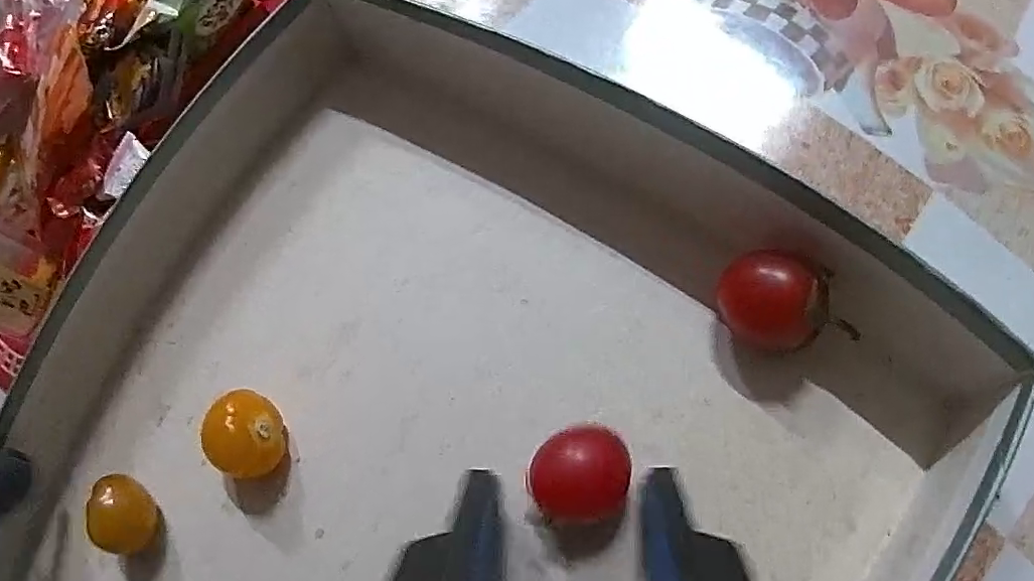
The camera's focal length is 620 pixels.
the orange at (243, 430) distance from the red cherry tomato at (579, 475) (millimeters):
79
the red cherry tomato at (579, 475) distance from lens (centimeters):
12
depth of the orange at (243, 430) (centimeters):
13
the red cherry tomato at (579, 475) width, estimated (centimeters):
2
